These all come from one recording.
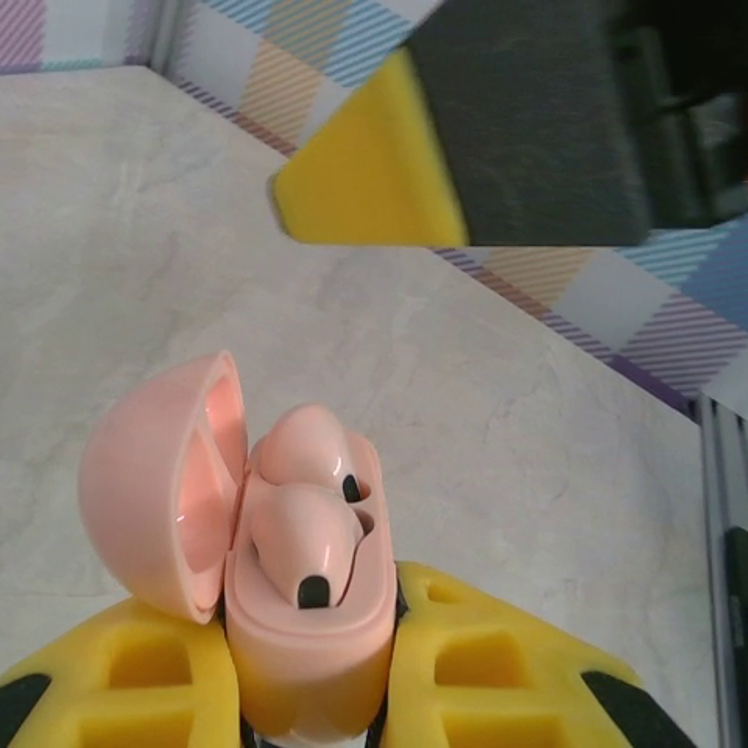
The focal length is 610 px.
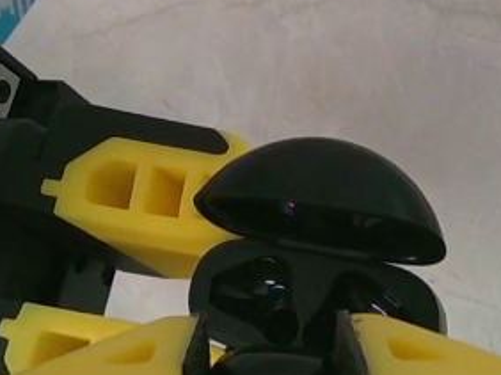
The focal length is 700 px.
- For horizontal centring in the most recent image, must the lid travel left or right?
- Left.
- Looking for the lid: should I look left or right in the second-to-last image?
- Left.
